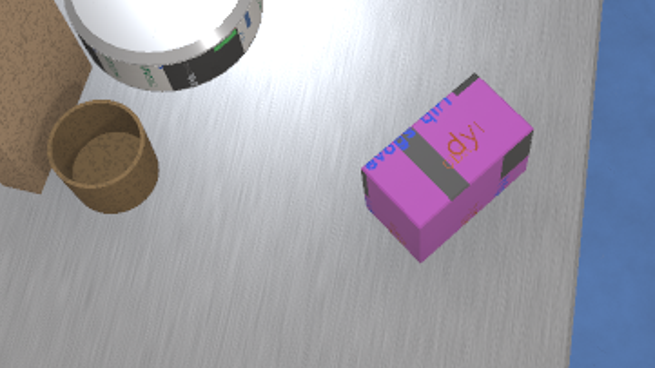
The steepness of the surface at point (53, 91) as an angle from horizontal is 90°.
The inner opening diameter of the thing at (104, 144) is 3.7 cm.
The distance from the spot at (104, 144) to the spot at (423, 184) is 15.0 cm.
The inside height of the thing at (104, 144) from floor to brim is 2.8 cm.
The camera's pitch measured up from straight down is 22°.
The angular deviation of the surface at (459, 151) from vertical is 90°.
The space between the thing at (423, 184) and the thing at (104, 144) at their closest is 9.1 cm.
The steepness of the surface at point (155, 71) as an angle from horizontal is 88°.
